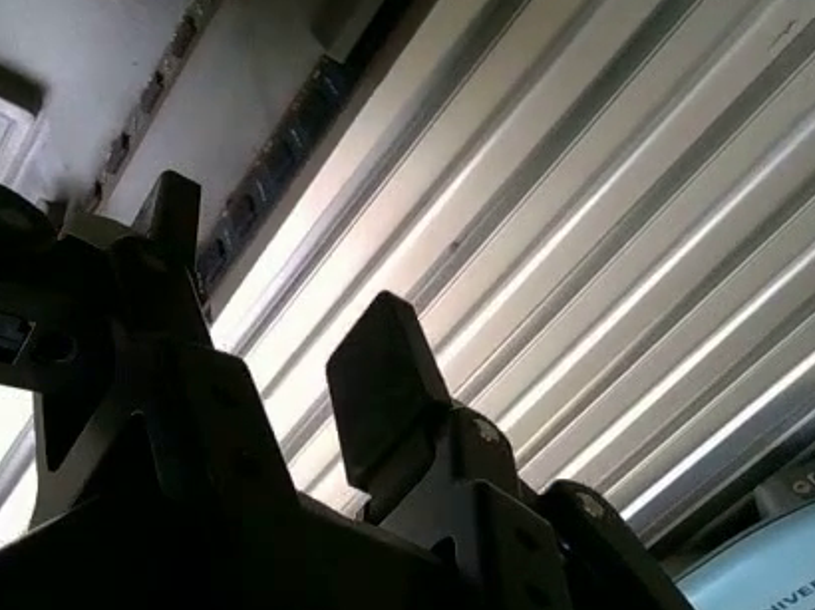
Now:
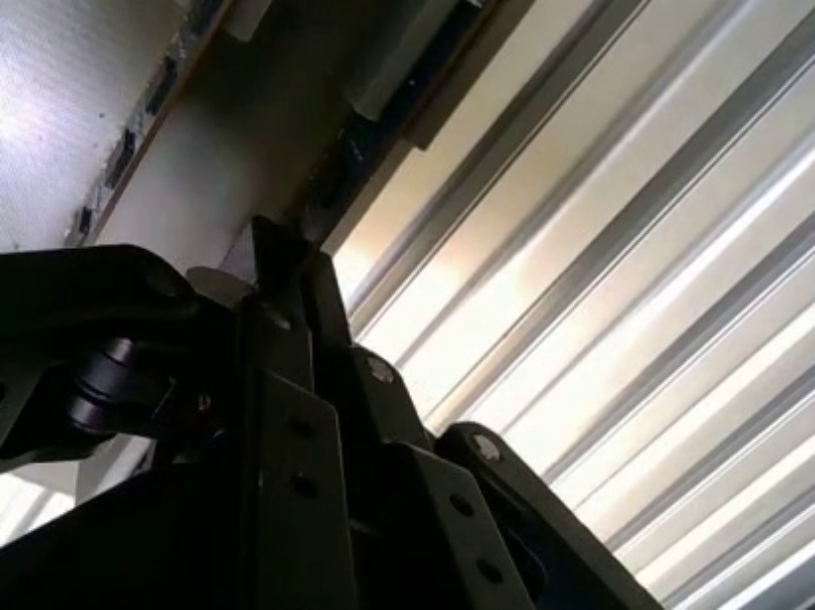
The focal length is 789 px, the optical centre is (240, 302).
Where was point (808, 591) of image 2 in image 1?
[715, 477]
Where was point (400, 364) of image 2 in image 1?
[369, 271]
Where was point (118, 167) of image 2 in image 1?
[152, 100]
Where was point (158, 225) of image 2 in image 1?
[177, 150]
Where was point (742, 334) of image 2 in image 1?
[645, 248]
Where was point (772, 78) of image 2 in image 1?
[654, 37]
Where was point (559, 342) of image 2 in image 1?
[497, 253]
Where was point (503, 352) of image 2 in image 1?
[452, 261]
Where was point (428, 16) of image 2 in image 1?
out of view
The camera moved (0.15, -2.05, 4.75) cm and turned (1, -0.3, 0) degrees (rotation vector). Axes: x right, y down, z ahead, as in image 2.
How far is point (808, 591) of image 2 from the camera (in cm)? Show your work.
Same point in image 1: (715, 477)
Lens distortion: small
Corrected for the turn = (715, 477) rotated by (-1, 0.3, 0) degrees = (723, 492)
Disparity in y = 492 - 591 = -99 px
Pixels from centre = 492 - 302 = 190 px
Depth = (focal length · move down - pixels from centre · move ahead) / disparity = (789 · (-2.05) - 190 · 4.75) / (-99) = (-1617.45 - 902.5) / (-99) = -2519.95 / (-99) = 25.5 cm
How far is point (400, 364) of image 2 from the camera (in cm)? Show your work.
Same point in image 1: (369, 271)
Lens distortion: small
Corrected for the turn = (369, 271) rotated by (-1, 0.3, 0) degrees = (373, 285)
Disparity in y = 285 - 364 = -79 px
Pixels from centre = 285 - 302 = -17 px
Depth = (focal length · move down - pixels from centre · move ahead) / disparity = (789 · (-2.05) - (-17) · 4.75) / (-79) = (-1617.45 - (-80.75)) / (-79) = -1536.7 / (-79) = 19.5 cm
